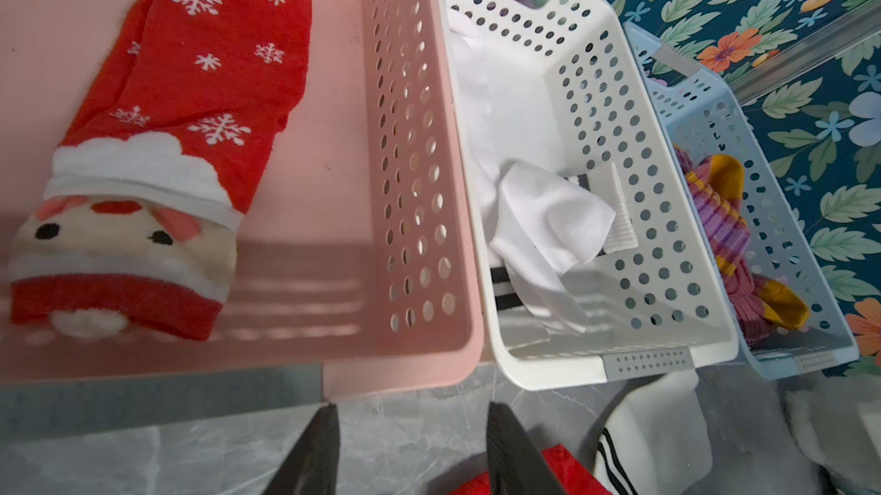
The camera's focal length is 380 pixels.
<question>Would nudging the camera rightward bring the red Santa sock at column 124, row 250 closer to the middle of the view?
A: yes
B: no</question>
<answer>B</answer>
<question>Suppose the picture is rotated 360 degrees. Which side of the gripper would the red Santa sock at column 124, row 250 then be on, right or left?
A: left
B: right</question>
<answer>A</answer>
